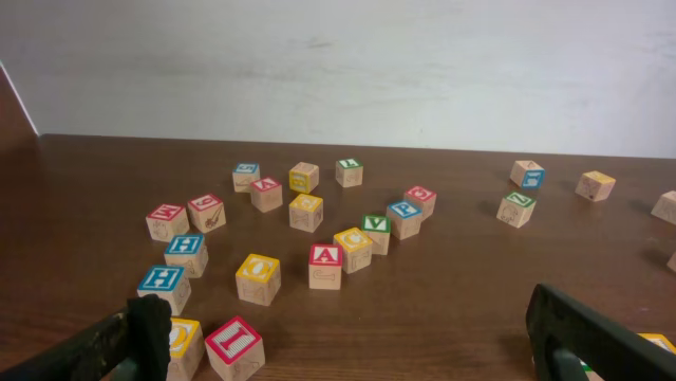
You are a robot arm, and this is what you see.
Give your best guess for how wide the green-bordered cube at (349, 165) is. Use millimetres. 38 millimeters
Depth to the green-bordered cube at (349, 165), please. Use millimetres. 486 millimeters
